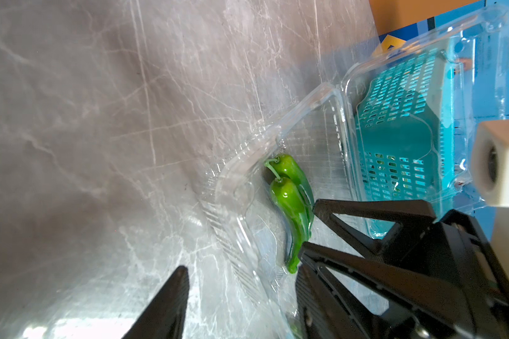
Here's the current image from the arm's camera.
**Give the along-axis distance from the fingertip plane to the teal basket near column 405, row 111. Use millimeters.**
Roughly 186 mm

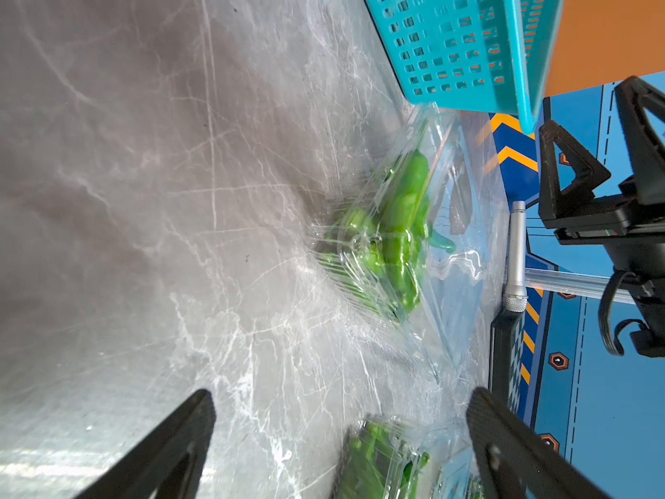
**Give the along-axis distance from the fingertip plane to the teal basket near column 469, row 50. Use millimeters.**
Roughly 178 mm

